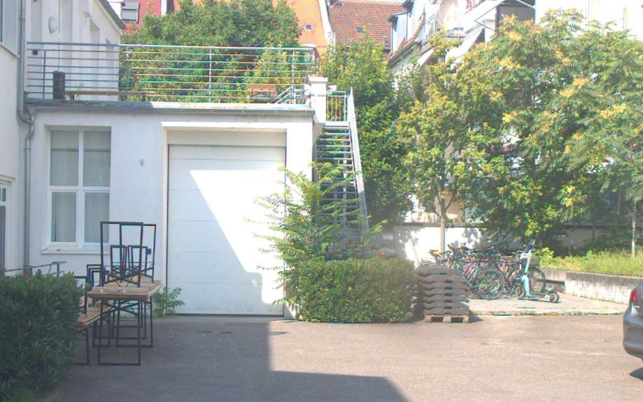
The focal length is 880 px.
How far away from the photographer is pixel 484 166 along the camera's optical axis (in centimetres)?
2403

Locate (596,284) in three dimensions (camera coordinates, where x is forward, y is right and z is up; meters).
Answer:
(20.92, 6.49, -1.87)

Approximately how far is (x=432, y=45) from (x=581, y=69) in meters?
5.83

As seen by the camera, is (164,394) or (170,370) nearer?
(164,394)

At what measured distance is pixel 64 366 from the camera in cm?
813

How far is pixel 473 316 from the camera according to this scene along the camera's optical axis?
17220mm

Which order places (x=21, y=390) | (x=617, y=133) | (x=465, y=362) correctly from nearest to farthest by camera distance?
(x=21, y=390)
(x=465, y=362)
(x=617, y=133)

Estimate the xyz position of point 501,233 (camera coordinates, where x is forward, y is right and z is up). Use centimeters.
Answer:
(2939, 597, -105)

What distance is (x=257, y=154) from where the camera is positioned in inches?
723

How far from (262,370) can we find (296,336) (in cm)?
363

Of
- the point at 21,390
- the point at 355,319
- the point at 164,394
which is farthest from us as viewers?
the point at 355,319

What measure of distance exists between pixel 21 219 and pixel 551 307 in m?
10.9

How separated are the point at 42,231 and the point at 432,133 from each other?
432 inches

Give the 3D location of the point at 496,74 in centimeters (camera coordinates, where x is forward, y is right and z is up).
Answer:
(2601, 511, 352)

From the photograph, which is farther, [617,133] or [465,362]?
[617,133]

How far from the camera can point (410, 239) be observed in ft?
95.9

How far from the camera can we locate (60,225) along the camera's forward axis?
18115 mm

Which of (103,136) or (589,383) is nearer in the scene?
(589,383)

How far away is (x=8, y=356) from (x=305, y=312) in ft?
30.3

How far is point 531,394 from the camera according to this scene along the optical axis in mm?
8654

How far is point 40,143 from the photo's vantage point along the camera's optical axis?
685 inches

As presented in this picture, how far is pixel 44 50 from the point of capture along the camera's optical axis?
64.2 feet

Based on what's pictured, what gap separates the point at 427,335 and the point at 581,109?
11.9 metres
